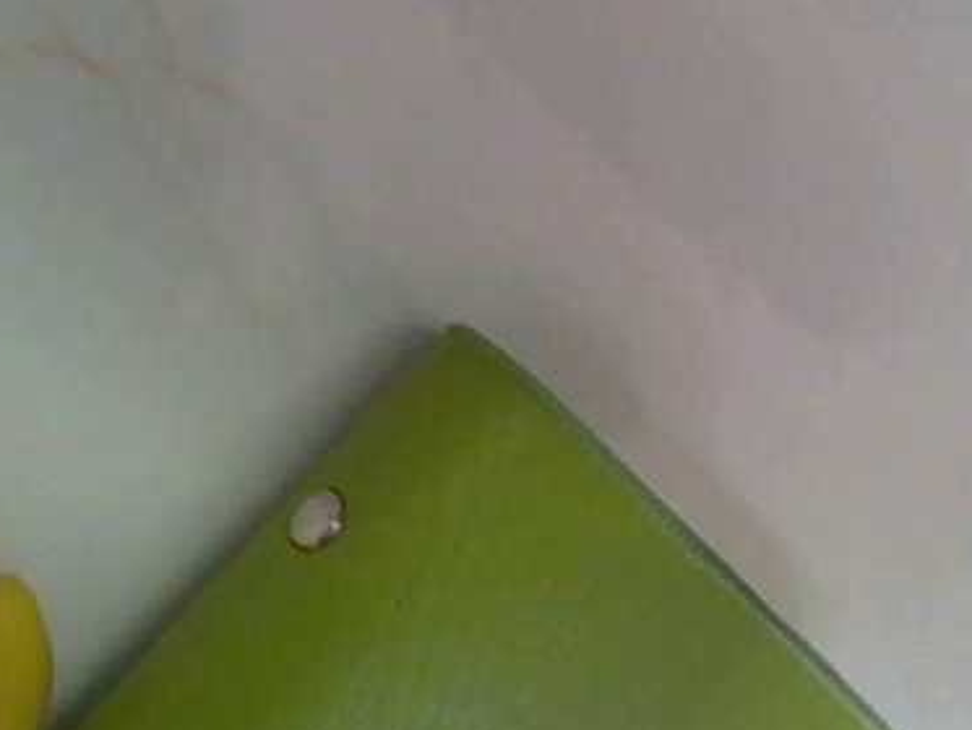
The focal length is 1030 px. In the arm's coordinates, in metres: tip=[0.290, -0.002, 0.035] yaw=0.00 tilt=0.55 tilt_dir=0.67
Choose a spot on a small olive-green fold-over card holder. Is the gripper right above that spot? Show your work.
Small olive-green fold-over card holder: at (470, 660)
Where the gripper would land: (540, 610)
Error right in the picture ~ -0.006 m
Error up in the picture ~ -0.003 m
Picture right, in the arm's axes = (cos(yaw), sin(yaw)) = (cos(0.00), sin(0.00)) = (1.000, 0.000)
Picture up, in the arm's axes = (-sin(yaw), cos(yaw)) = (0.000, 1.000)
Move = error right * picture right + error up * picture up = -0.006 * (1.000, 0.000) + (-0.003) * (0.000, 1.000) = (-0.006, -0.003) m
New position = tip + move = (0.290, -0.002) + (-0.006, -0.003) = (0.284, -0.005) m
Distance to move = sqrt((-0.006)**2 + (-0.003)**2) = 0.007 m
Lined up (within 0.02 m)? 0.007 < 0.02, so yes
